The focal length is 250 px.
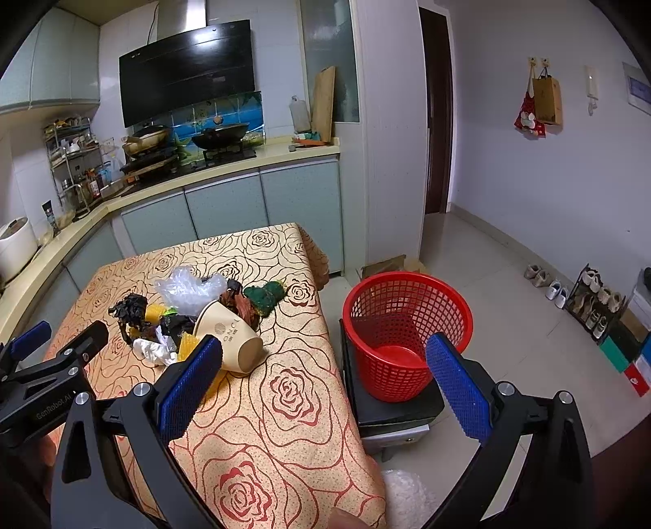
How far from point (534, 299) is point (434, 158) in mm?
1448

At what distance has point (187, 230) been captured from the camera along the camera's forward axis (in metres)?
1.07

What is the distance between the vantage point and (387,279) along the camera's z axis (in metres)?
0.44

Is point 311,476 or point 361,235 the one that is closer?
point 311,476

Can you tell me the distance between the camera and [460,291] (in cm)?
132.9

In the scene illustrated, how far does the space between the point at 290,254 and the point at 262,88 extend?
136.3 centimetres

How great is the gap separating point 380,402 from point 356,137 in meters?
0.91

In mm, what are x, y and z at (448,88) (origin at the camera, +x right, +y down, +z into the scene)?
(1088, -1566, 1567)

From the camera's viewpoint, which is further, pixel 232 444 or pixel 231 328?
pixel 231 328

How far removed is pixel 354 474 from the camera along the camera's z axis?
7.06 inches

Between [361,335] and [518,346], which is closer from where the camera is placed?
[361,335]

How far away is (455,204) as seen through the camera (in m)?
2.19

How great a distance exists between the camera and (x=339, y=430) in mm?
221

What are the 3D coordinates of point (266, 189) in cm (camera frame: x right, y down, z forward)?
(-26.3, -36.1, 110.0)

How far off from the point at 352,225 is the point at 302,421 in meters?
1.05

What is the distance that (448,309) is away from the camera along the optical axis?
1.302 ft

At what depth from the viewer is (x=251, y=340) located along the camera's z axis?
0.908 feet
